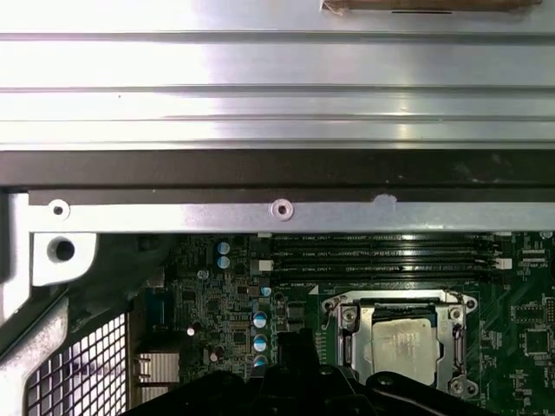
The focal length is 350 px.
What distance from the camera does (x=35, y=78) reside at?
24.9 centimetres

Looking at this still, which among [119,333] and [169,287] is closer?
[119,333]

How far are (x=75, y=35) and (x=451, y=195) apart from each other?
281mm

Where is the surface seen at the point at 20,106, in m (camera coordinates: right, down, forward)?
(-0.188, -0.078, 0.250)

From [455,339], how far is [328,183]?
198 millimetres

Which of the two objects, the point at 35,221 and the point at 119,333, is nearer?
the point at 35,221

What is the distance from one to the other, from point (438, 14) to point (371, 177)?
0.806 feet

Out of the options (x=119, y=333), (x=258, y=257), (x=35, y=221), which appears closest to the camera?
(x=35, y=221)

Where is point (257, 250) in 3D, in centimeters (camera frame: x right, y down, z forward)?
(-1.1, 2.4, 21.1)

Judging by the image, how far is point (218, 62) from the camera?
251mm

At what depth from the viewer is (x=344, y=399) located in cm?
9.2

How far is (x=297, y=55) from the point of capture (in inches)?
9.90

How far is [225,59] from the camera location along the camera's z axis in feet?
0.823

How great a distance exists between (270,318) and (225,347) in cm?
3.5

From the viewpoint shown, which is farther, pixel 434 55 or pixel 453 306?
pixel 434 55

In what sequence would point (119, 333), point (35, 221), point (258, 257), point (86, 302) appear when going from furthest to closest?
point (258, 257) → point (119, 333) → point (86, 302) → point (35, 221)

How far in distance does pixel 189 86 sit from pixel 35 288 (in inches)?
8.06

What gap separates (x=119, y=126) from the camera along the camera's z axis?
25.5 centimetres

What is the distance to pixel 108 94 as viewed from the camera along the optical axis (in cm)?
25.2

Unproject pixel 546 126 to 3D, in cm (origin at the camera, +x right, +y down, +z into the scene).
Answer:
(20.6, -6.4, 25.9)

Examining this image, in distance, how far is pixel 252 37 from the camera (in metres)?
0.250

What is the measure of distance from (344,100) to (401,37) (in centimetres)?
6.2

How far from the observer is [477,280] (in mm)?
222
